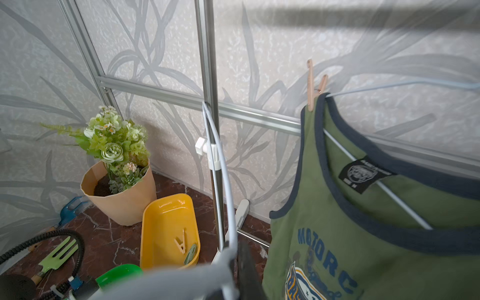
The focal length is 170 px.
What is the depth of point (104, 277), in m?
0.407
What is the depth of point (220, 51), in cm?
40.8
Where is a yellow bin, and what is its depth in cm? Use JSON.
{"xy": [169, 215], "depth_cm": 63.0}
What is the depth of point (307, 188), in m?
0.293
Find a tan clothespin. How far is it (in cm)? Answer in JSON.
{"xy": [180, 246], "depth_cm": 53.8}
